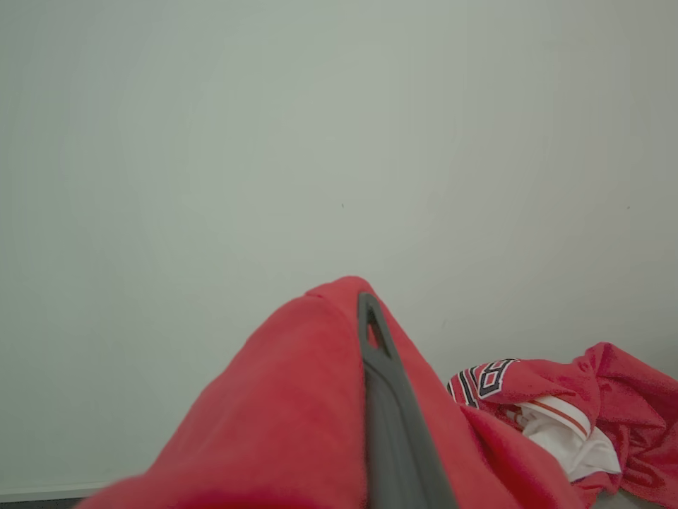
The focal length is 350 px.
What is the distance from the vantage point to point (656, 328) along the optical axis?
2.193 ft

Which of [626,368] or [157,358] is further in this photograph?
[157,358]

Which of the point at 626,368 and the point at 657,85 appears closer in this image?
the point at 626,368

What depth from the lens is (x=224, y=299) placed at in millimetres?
641

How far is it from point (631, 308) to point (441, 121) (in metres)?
0.550

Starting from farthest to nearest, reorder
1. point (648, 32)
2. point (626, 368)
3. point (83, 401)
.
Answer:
point (83, 401) → point (648, 32) → point (626, 368)

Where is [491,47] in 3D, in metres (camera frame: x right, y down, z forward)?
(0.250, -0.341, 0.574)

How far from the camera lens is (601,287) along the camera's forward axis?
2.135ft

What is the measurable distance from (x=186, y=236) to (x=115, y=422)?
41.8 centimetres

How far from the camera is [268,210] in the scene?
2.019 feet

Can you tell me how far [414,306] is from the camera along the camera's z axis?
653 mm

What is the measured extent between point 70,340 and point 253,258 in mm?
383

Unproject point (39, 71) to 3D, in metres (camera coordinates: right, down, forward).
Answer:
(-0.474, -0.291, 0.569)

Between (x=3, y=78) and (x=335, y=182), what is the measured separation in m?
0.556

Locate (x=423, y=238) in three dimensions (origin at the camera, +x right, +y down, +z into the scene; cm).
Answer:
(15.4, -2.8, 62.9)

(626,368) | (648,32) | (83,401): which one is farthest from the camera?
(83,401)

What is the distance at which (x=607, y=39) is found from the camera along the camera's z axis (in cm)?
57.0

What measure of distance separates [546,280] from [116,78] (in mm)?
829

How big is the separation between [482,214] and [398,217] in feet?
0.507

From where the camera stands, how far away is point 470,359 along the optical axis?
0.673 metres

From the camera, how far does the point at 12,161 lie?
592mm

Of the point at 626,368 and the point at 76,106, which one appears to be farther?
the point at 76,106

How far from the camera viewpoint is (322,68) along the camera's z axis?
57.7 cm
